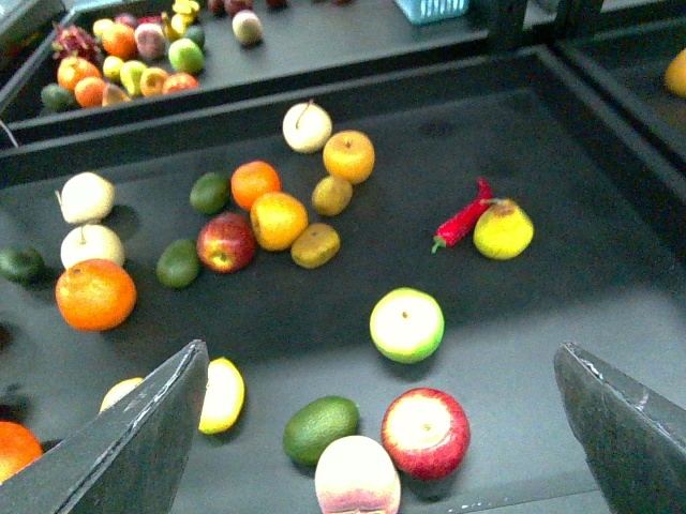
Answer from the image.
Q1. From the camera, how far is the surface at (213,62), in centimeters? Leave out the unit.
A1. 113.0

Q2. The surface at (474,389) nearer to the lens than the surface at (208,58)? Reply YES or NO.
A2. YES

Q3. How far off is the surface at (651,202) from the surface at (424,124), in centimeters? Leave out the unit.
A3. 39.3

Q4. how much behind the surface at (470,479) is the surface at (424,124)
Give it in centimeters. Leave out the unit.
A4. 39.1

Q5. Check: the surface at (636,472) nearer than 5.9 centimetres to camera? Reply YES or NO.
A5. NO

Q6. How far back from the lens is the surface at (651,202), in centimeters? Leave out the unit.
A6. 57.4

